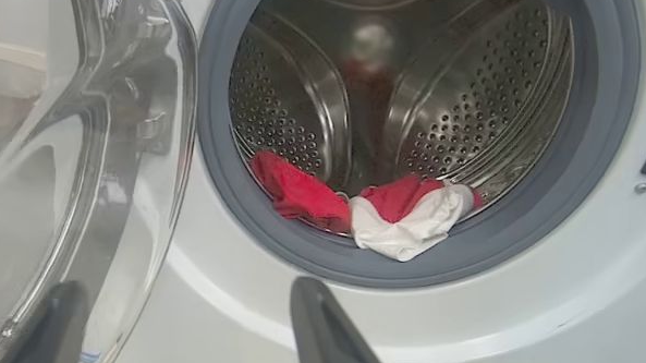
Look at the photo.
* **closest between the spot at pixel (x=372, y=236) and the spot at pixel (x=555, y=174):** The spot at pixel (x=555, y=174)
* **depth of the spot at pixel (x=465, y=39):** 0.718 m
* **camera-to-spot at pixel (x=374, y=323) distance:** 0.521 m
